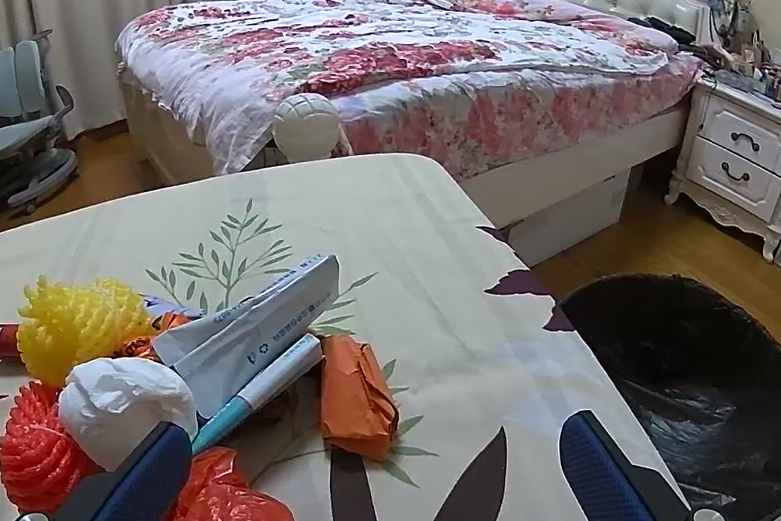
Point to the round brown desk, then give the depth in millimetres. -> This photo doesn't show any round brown desk.
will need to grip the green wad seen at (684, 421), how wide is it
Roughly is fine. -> I don't see a green wad.
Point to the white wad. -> (123, 403)
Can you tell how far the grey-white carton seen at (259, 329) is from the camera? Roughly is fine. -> 205 mm.
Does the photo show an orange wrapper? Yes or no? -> Yes.
